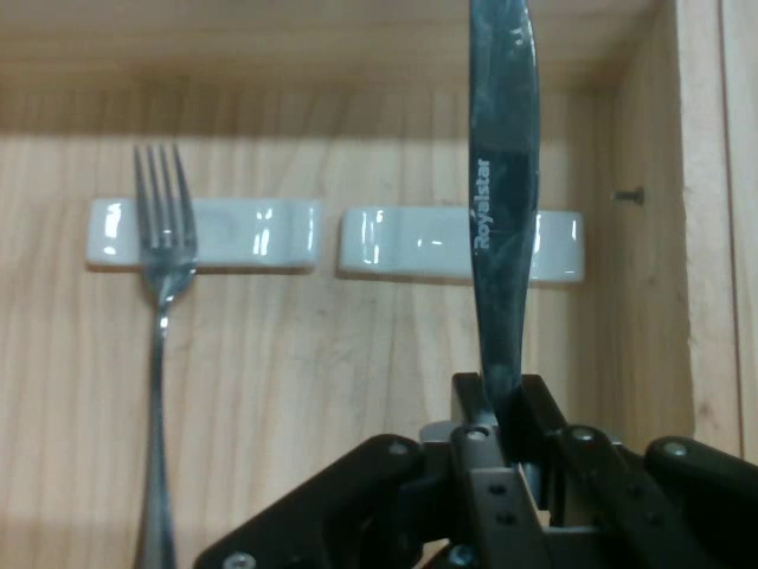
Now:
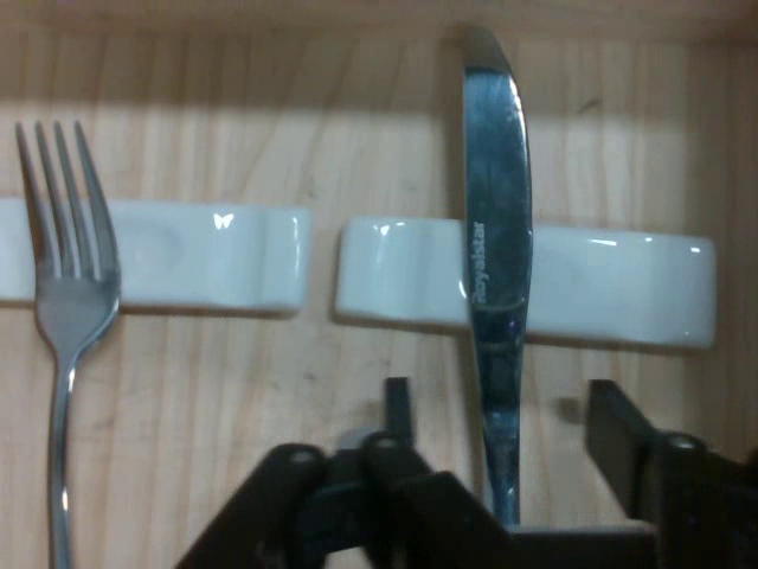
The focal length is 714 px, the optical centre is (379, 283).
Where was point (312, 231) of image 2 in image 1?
[322, 216]
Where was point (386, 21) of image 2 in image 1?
[370, 80]
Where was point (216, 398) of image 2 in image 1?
[259, 328]
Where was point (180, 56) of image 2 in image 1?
[233, 104]
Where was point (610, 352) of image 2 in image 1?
hidden
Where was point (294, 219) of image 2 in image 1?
[310, 209]
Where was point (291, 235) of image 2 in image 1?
[309, 218]
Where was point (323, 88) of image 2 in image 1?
[329, 123]
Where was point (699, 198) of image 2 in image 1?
[576, 190]
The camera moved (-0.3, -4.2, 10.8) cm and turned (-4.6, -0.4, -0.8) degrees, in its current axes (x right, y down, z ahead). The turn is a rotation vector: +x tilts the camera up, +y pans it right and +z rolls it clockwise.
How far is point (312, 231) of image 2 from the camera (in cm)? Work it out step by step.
In image 1: (322, 216)
Lens distortion: small
With the camera's turn undone = (322, 216) rotated by (4.6, 0.4, 0.8) degrees = (328, 157)
Shift in y = 157 - 231 = -74 px
Pixels from centre = 157 - 283 = -126 px
Depth = (focal length * move down - pixels from centre * move ahead) / shift = (714 * (-4.2) - (-126) * 10.8) / (-74) = (-2998.8 - (-1360.8)) / (-74) = -1638 / (-74) = 22.1 cm
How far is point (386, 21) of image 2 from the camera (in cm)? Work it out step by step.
In image 1: (370, 80)
Lens distortion: small
With the camera's turn undone = (370, 80) rotated by (4.6, 0.4, 0.8) degrees = (378, 16)
Shift in x = 378 - 386 = -8 px, too small to triangulate
Depth ~ 22.1 cm
